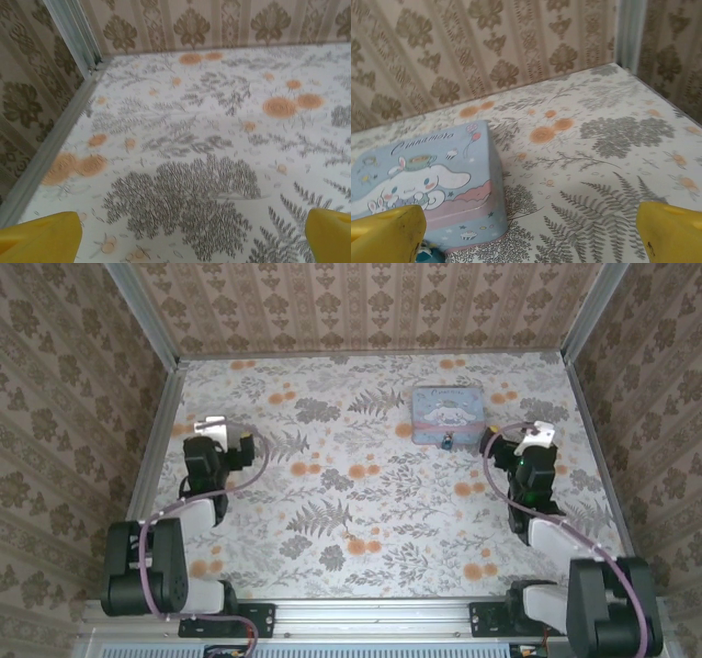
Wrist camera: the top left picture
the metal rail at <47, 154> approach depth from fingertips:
19.1 cm.
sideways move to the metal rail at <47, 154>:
19.2 cm to the left.
